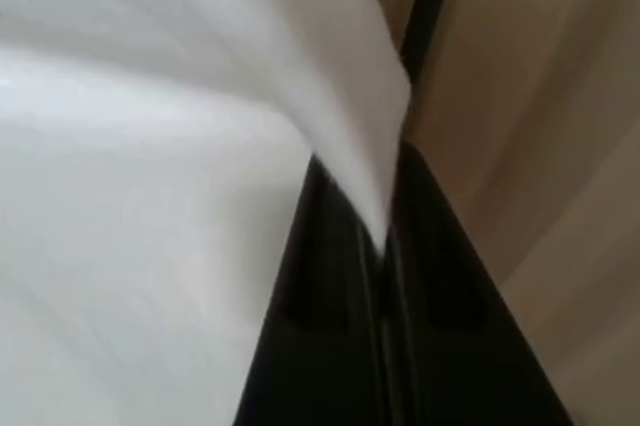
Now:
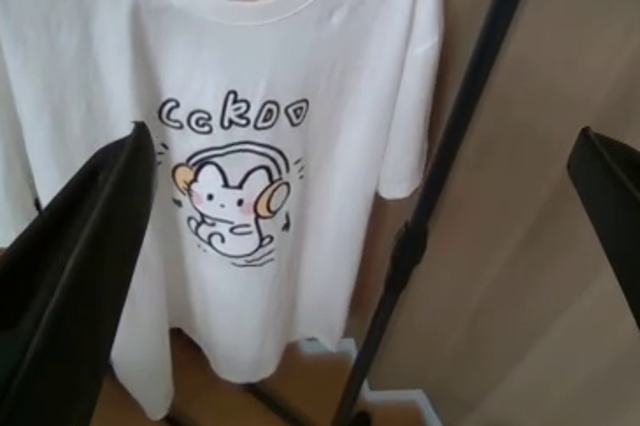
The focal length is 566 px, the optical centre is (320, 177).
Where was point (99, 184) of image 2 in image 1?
on the gripper
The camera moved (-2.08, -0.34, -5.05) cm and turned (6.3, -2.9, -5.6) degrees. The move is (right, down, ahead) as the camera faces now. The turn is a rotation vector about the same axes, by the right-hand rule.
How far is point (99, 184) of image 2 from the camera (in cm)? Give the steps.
Same point in image 1: it moves with the camera, so can't triangulate
Estimated depth ≈ 11.9 cm
